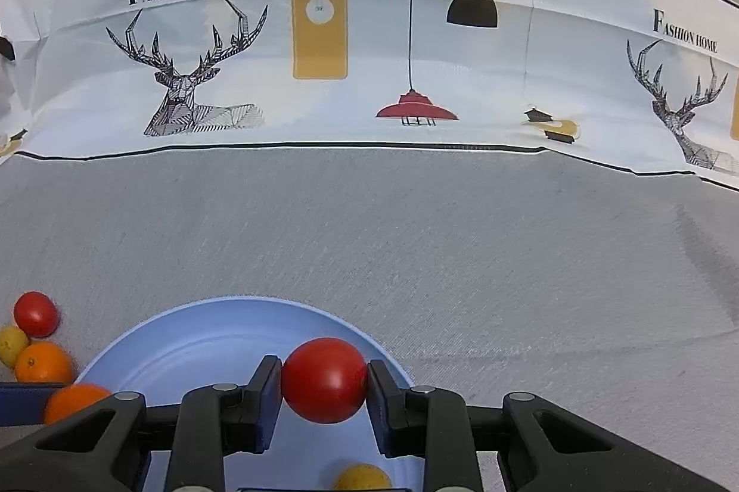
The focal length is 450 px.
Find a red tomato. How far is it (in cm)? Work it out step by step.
Pixel: (325, 379)
Opposite edges: (324, 338), (324, 423)
Size in pixels = 423 - 338 = 85 px
Physical size ≈ 2.7 cm
Distance = focal length × physical size / size in pixels = 450 × 2.7 / 85 = 14.3 cm
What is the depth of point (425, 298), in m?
0.286
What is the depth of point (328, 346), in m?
0.140
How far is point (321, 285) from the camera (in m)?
0.295
